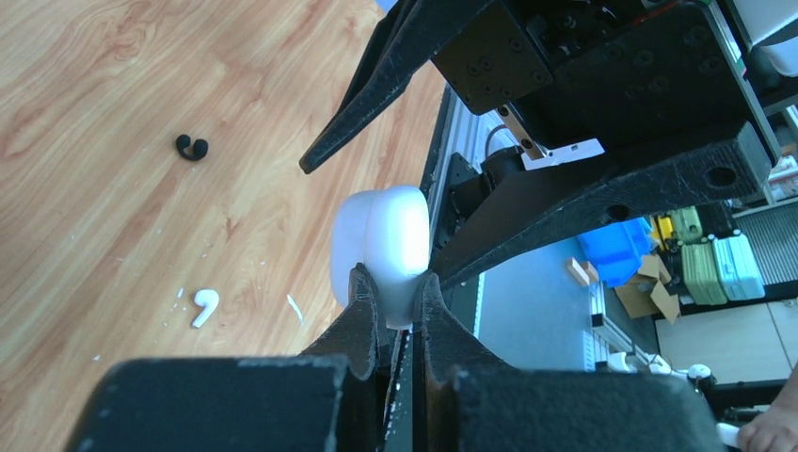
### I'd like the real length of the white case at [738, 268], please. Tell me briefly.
I'd put the white case at [738, 268] at 1.7 feet.

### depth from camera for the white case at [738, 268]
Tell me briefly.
It's about 10.8 feet away.

